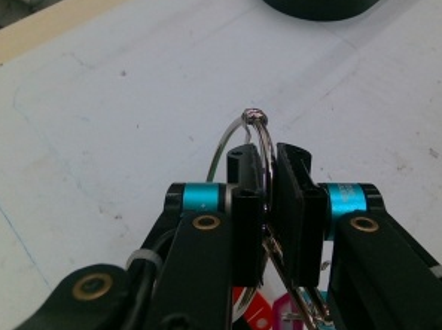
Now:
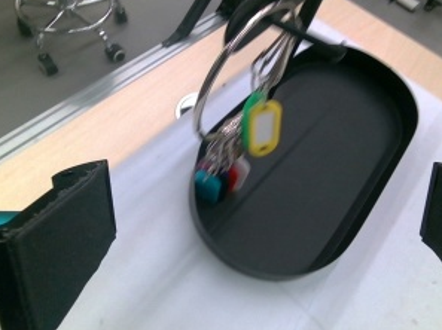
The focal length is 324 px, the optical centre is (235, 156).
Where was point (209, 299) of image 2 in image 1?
[265, 28]
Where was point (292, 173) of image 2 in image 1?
out of view
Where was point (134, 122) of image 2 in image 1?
out of view
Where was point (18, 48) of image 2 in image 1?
hidden
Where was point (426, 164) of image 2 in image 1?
out of view
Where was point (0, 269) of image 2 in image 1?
on the gripper
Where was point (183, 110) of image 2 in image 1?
out of view
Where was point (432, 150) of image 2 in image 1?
out of view
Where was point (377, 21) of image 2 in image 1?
out of view
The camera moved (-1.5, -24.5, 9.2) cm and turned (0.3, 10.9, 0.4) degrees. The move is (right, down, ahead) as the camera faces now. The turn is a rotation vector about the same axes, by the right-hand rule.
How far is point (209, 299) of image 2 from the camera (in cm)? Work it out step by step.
In image 1: (265, 28)
Lens distortion: small
Corrected for the turn = (265, 28) rotated by (-0.3, -10.9, -0.4) degrees = (202, 30)
Parallax in y = 30 - 299 = -269 px
Pixels from centre = 30 - 156 = -126 px
Depth = (focal length × move down - pixels from centre × move ahead) / parallax = (324 × (-24.5) - (-126) × 9.2) / (-269) = (-7938 - (-1159.2)) / (-269) = -6778.8 / (-269) = 25.2 cm
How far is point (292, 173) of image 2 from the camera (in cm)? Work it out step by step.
In image 1: out of view, so can't triangulate
Depth ≈ 31.9 cm
